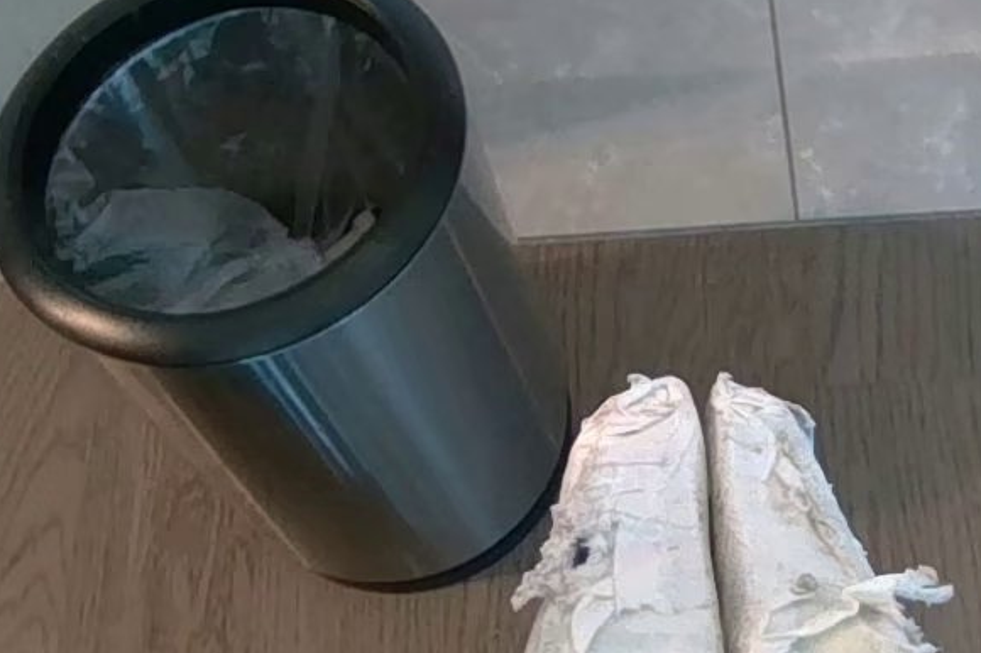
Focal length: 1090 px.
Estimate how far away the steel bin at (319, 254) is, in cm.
46.8
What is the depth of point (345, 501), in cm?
57.3
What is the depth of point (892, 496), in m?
0.732
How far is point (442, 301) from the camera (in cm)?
47.8
